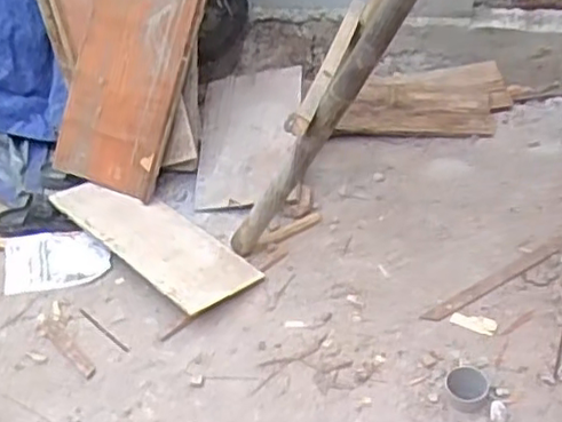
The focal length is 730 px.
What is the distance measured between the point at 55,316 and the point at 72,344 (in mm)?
104

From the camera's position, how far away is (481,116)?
7.369 feet

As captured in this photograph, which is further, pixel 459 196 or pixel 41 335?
pixel 459 196

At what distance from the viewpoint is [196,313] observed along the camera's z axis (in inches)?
68.24

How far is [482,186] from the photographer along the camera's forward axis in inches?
79.23

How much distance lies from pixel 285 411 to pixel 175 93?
0.925 m

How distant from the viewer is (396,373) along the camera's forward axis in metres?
1.609

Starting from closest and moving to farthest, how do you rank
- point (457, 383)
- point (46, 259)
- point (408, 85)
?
point (457, 383), point (46, 259), point (408, 85)

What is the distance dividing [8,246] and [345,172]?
92.6cm

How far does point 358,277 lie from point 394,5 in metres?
0.702

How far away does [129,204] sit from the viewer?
1.994 meters

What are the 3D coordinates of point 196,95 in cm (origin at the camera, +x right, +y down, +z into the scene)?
(-23.1, -31.5, 205.9)

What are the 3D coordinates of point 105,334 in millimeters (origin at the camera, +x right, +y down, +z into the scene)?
(-413, 295, 1733)

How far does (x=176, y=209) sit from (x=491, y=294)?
0.878 metres

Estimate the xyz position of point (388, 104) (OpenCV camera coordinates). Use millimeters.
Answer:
(338, -329, 2296)

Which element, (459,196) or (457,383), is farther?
(459,196)

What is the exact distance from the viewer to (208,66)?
7.318 ft

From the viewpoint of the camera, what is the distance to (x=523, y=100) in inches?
91.73

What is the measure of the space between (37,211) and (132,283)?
353 millimetres

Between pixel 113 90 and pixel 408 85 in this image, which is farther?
pixel 408 85

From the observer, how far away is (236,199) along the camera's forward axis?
2007 mm

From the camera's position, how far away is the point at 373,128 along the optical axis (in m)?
2.232

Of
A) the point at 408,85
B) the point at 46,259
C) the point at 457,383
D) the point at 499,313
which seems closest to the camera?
the point at 457,383
